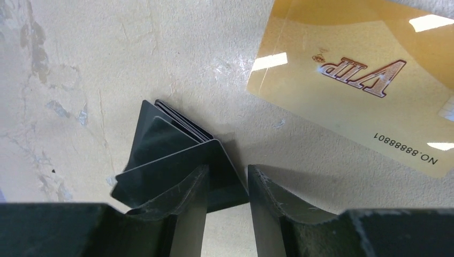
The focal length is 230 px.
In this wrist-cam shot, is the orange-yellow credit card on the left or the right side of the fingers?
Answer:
right
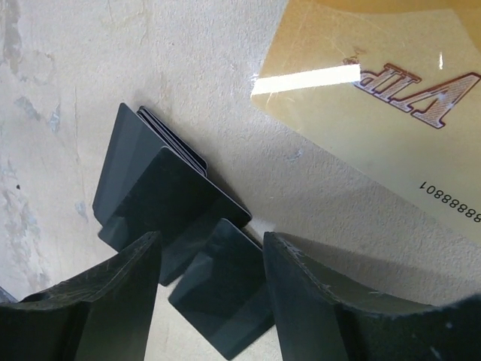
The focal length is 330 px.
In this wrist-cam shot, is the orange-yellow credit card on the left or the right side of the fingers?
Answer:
right
